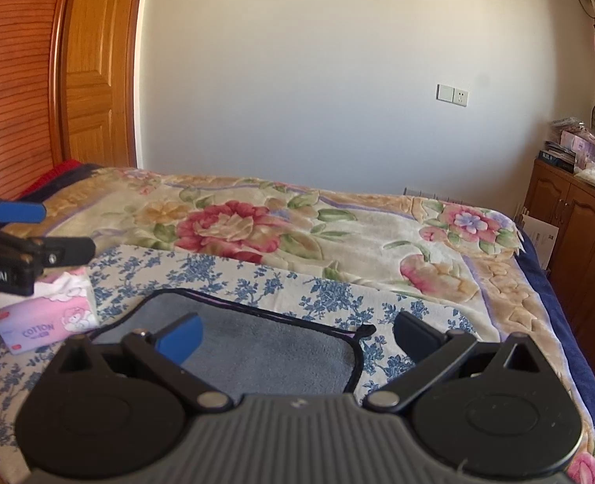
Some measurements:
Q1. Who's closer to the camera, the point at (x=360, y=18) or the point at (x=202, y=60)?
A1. The nearer one is the point at (x=360, y=18).

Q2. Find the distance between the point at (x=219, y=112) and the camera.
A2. I'd say 1.56m.

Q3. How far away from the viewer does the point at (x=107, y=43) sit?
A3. Approximately 1.17m.

